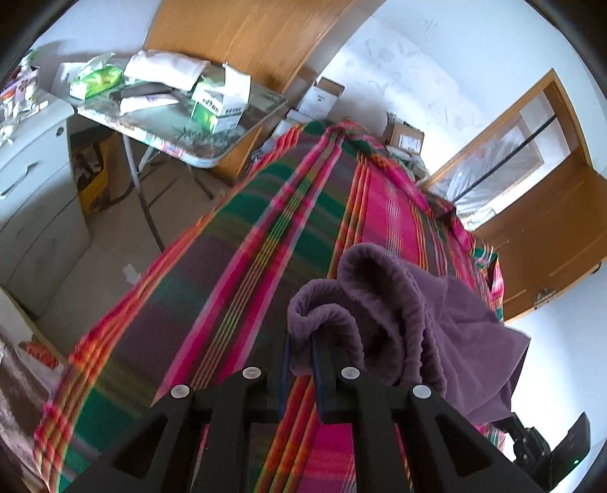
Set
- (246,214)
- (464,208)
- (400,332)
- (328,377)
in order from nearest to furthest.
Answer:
1. (328,377)
2. (400,332)
3. (246,214)
4. (464,208)

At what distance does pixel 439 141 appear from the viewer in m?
1.093

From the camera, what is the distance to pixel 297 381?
145 millimetres

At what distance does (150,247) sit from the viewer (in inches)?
29.29

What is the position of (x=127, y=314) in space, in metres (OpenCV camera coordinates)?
(-0.106, 0.029, 0.112)

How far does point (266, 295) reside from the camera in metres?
0.165

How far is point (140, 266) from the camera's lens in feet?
2.287

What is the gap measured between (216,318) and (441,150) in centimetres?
156.5

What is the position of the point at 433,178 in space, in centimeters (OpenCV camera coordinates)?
(87.9, -58.9, 128.8)

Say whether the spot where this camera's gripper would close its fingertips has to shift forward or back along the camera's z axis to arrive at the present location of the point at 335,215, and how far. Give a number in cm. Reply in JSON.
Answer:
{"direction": "forward", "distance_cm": 12.5}

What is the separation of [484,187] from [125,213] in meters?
2.367

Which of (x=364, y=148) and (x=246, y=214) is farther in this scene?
(x=364, y=148)

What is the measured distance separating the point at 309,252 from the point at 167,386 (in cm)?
15.5

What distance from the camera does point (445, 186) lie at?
5.020ft

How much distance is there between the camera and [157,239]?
0.738m

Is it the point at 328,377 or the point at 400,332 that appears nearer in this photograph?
the point at 328,377

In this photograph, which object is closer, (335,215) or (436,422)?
(436,422)

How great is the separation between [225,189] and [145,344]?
111.8cm

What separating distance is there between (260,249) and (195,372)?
104 millimetres

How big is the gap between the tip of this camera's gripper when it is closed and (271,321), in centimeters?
3.4

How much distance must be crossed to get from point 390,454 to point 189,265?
0.150 m

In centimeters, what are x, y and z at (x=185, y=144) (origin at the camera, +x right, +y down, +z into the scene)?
(-21.6, -22.9, 35.3)

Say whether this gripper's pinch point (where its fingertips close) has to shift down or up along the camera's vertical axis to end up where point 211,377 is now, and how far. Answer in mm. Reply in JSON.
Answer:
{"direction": "down", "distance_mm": 31}

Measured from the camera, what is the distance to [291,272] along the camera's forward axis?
187 millimetres

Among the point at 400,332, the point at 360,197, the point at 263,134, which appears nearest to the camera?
the point at 400,332

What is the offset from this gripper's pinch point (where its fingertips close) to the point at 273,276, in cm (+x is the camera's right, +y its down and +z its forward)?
(-2.1, -2.7, 4.6)

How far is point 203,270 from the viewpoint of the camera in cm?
14.8
